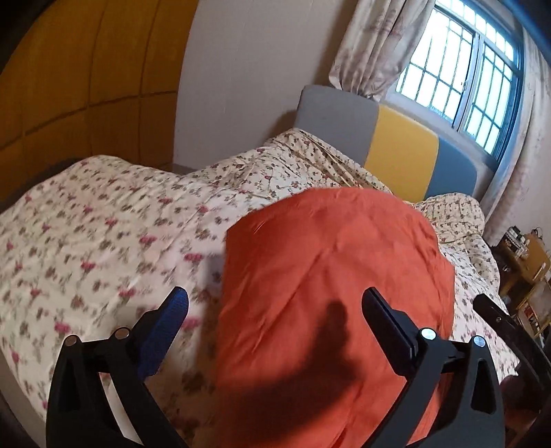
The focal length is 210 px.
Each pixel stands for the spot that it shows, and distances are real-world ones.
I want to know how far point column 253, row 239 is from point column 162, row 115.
Roughly 152.2 cm.
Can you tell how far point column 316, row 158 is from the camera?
Roughly 91.9 cm.
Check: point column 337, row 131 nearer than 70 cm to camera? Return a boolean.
False
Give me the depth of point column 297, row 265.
Roughly 14.6 cm.
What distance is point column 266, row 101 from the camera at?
Roughly 116.9 cm.
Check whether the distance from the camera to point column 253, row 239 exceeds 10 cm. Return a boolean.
True
